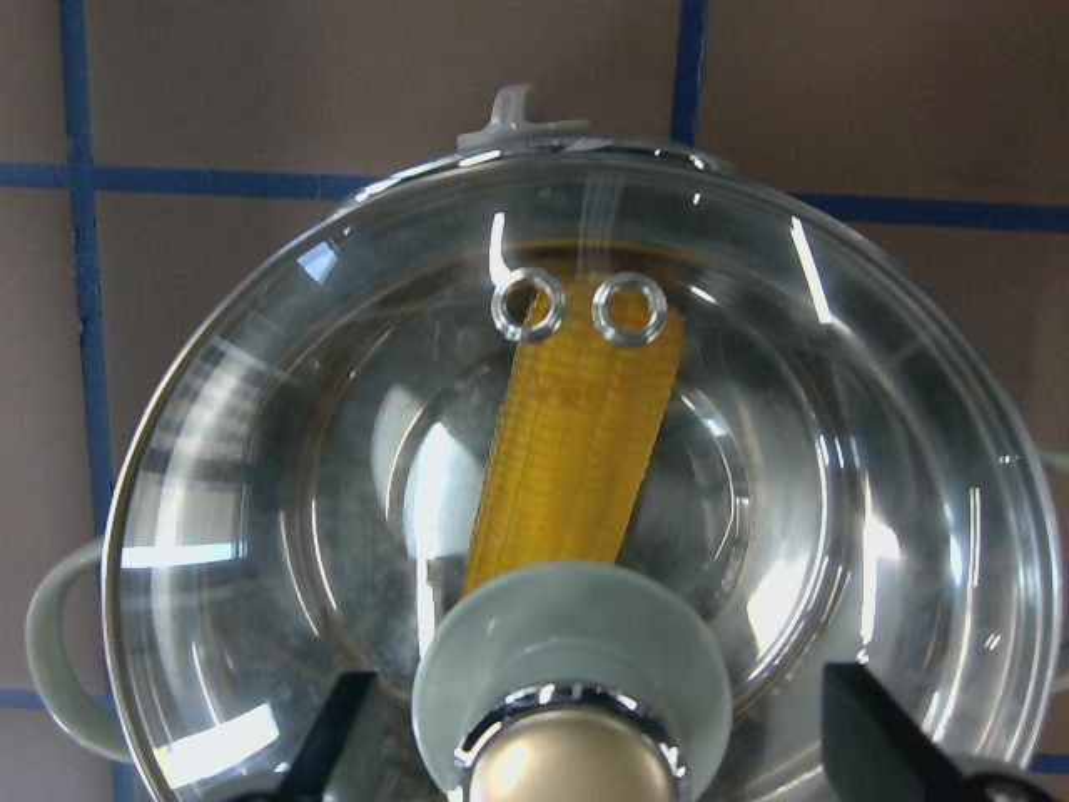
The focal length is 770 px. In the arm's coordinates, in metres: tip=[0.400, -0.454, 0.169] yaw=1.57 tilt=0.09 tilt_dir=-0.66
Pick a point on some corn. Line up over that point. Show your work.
Corn: pixel (585, 405)
Spot straight below the gripper: (596, 686)
Gap right in the picture ≈ -0.001 m
Gap up in the picture ≈ 0.047 m
Picture right, in the arm's axes = (cos(yaw), sin(yaw)) = (cos(1.57), sin(1.57)) = (0.001, 1.000)
Picture up, in the arm's axes = (-sin(yaw), cos(yaw)) = (-1.000, 0.001)
Move = gap right · picture right + gap up · picture up = -0.001 · (0.001, 1.000) + 0.047 · (-1.000, 0.001) = (-0.047, -0.001) m
Target = tip + move = (0.400, -0.454) + (-0.047, -0.001) = (0.353, -0.455) m
Length of the move = √((-0.047)² + (-0.001)²) = 0.047 m
Already lined up (within 0.02 m)? 0.047 ≥ 0.02, so no
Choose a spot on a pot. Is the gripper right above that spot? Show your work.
Pot: pixel (825, 483)
Spot straight below the gripper: (596, 686)
Gap right in the picture ≈ 0.080 m
Gap up in the picture ≈ 0.013 m
Picture right, in the arm's axes = (cos(yaw), sin(yaw)) = (cos(1.57), sin(1.57)) = (0.001, 1.000)
Picture up, in the arm's axes = (-sin(yaw), cos(yaw)) = (-1.000, 0.001)
Move = gap right · picture right + gap up · picture up = 0.080 · (0.001, 1.000) + 0.013 · (-1.000, 0.001) = (-0.013, 0.080) m
Target = tip + move = (0.400, -0.454) + (-0.013, 0.080) = (0.387, -0.374) m
Length of the move = √((-0.013)² + 0.080²) = 0.081 m
Lined up (within 0.02 m)? 0.081 ≥ 0.02, so no
